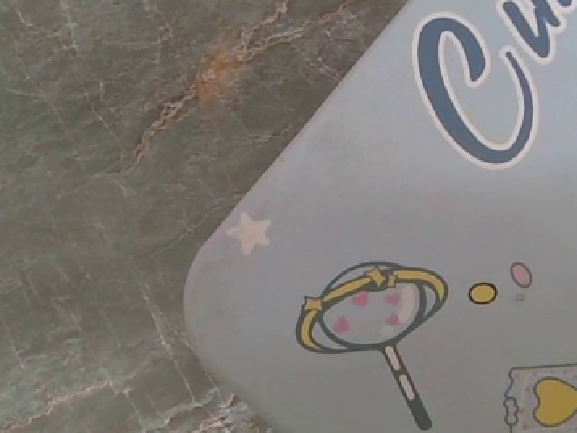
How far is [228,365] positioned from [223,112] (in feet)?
0.318

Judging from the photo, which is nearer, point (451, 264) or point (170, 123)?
point (451, 264)

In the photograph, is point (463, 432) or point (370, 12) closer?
point (463, 432)

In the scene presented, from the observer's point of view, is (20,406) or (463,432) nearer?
(463,432)

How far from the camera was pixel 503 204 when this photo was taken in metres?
0.091

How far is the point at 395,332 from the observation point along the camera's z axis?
8.9cm

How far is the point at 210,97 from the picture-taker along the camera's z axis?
0.564 feet

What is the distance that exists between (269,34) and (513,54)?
0.092 metres

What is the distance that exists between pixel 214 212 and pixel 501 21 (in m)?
0.094

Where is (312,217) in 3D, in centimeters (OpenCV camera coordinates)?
(0.3, 0.0, 9.0)

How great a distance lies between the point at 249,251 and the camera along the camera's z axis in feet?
0.295

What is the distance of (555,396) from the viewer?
0.293 ft

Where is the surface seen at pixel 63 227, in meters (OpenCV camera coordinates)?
(-0.059, 0.003, 0.169)

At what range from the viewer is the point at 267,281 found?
0.089m

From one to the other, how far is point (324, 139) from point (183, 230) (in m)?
0.085

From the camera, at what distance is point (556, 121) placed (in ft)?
0.302

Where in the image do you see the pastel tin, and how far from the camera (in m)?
(561,298), 0.090 m

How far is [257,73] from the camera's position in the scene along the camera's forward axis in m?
0.172
